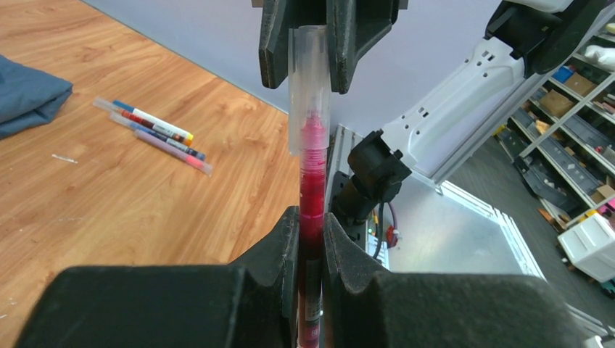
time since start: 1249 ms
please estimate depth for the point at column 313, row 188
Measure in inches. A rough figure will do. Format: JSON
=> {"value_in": 5}
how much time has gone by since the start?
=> 1249 ms
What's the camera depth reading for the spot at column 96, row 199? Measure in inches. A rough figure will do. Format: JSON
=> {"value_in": 14}
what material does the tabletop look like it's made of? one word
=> wood
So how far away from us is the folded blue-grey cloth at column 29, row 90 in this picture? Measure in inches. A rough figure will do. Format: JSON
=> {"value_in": 14}
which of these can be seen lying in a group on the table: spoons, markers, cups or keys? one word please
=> markers
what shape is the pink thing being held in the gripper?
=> it's a long, thin cylinder.
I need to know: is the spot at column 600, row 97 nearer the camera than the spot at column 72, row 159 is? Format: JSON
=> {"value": false}
